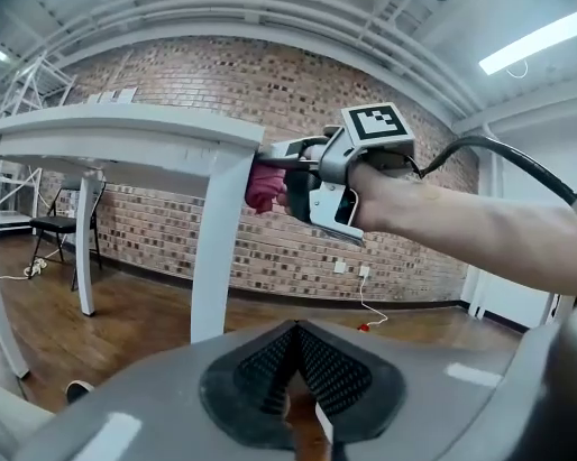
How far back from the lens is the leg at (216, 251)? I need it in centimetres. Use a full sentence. The leg at (216, 251) has a depth from the camera of 22.2cm.
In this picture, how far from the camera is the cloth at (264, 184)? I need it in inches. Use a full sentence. The distance between the lens and the cloth at (264, 184) is 9.3in.
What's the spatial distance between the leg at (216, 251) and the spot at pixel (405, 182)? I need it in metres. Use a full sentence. A string stretched from the leg at (216, 251) to the spot at pixel (405, 182) would measure 0.245m.
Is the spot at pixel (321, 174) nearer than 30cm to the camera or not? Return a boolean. true
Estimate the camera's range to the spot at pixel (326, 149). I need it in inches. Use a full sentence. The z-distance from the camera to the spot at pixel (326, 149) is 6.4in.
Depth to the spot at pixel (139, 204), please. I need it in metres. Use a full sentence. The distance from the camera to the spot at pixel (139, 204) is 1.117m.
